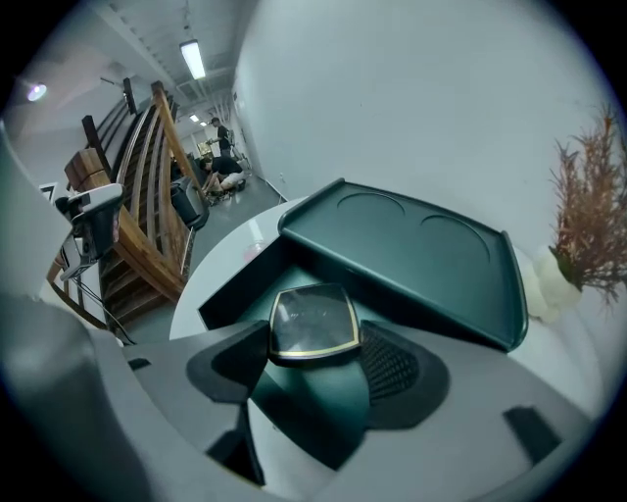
1. Camera distance of the lid at (x=410, y=256)? Reply in plain English.
0.11 m from the camera.
2. How far is the compact at (x=313, y=321) away from the lid at (x=410, y=256)? Reply in plain English.
About 0.09 m, straight-line.
3. How far away does the compact at (x=313, y=321) sit from the point where this was shot? Reply in plain English.
Roughly 0.10 m from the viewpoint.
